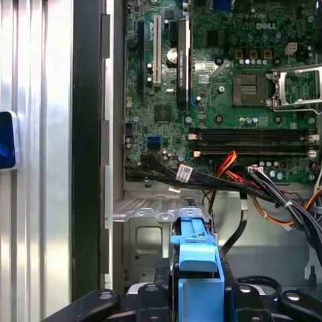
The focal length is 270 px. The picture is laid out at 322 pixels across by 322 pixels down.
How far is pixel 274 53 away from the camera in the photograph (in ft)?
1.093

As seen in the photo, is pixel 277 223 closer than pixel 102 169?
No

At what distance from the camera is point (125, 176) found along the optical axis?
13.47 inches

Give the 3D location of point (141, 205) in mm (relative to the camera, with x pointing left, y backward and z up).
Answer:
(20, -269, -45)

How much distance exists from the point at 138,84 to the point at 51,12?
161 millimetres

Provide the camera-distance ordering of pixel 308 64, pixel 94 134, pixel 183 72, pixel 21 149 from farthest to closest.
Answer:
1. pixel 21 149
2. pixel 308 64
3. pixel 183 72
4. pixel 94 134

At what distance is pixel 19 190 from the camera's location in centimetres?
36.6

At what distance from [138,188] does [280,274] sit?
222 millimetres

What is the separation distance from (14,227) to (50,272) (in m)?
0.078

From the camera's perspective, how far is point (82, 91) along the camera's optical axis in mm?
186

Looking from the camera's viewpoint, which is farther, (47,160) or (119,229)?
(47,160)

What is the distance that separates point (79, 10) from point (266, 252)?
1.111 ft

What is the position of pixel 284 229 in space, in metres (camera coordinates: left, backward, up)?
(-0.164, -0.344, -0.092)

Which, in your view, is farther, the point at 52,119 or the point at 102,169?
the point at 52,119

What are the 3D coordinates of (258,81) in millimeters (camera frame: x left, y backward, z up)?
(-124, -333, 101)

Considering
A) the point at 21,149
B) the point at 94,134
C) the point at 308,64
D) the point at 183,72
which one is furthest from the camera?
the point at 21,149

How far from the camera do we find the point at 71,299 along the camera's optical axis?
0.607ft

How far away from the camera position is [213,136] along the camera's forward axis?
1.081ft

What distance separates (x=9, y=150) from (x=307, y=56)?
40.4 centimetres

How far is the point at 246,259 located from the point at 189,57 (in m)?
0.262

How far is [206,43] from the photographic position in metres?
0.339

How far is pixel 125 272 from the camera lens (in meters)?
0.350

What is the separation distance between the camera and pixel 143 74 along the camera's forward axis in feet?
1.110
